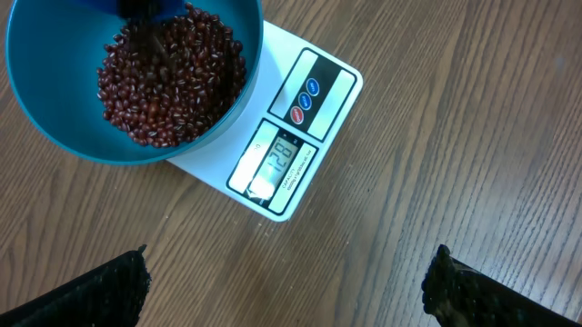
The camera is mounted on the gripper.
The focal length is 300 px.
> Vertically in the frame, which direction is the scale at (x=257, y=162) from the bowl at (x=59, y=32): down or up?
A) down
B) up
A
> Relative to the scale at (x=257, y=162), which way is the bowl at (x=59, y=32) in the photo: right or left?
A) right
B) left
B
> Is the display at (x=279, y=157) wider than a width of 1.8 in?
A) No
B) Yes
A
